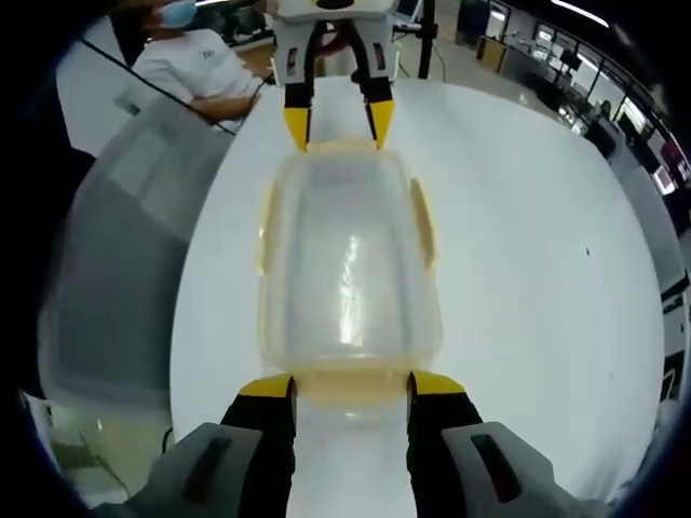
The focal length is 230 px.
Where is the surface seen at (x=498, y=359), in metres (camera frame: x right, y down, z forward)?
(0.148, 0.093, 0.179)

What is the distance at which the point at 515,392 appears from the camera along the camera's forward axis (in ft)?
0.534

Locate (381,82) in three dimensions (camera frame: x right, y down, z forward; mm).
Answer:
(27, -153, 143)

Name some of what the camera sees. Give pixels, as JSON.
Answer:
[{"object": "white shirt", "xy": [200, 70]}, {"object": "end latch", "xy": [350, 390]}, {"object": "clear plastic food container", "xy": [348, 270]}, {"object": "grey mesh office chair", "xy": [130, 248]}]

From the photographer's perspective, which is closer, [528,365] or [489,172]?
[528,365]

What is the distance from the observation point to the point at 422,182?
0.865ft

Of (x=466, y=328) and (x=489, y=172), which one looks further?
(x=489, y=172)

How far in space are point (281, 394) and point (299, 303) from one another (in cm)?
9.7

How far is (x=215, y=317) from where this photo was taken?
0.209 m

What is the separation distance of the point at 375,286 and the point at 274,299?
8.4 cm

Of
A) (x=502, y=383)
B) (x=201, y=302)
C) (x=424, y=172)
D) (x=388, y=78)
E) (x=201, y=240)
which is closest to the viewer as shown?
(x=388, y=78)

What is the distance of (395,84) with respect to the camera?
39.3 centimetres

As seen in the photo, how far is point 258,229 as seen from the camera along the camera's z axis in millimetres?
246

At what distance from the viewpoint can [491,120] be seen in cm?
34.2

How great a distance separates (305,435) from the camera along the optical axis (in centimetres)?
16.4

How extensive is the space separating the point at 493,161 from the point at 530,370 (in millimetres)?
306

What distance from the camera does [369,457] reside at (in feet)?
0.502

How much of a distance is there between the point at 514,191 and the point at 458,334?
0.234 m
